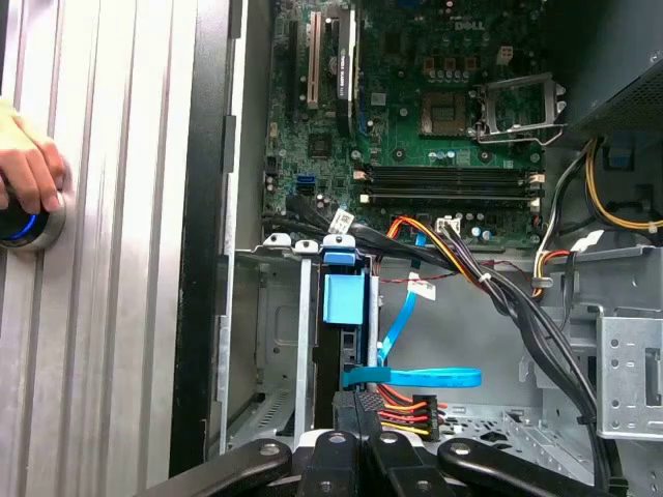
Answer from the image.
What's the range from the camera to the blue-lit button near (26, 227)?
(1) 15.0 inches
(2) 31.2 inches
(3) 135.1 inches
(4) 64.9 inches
1
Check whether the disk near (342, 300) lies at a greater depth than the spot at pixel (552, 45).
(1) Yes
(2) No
2
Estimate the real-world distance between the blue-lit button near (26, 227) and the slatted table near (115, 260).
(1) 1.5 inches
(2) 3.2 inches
2
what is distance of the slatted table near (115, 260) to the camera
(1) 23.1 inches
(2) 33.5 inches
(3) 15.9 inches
3
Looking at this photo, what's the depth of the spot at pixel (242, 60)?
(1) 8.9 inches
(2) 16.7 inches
1
